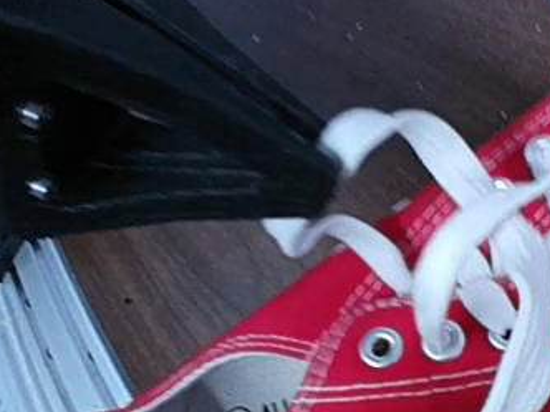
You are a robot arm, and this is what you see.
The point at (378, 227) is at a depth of 0.15 metres.
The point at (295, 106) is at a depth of 0.11 metres.
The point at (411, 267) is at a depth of 0.14 metres.
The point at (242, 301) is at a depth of 0.23 metres.
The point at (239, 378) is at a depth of 0.16 metres.
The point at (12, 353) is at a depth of 0.32 metres.
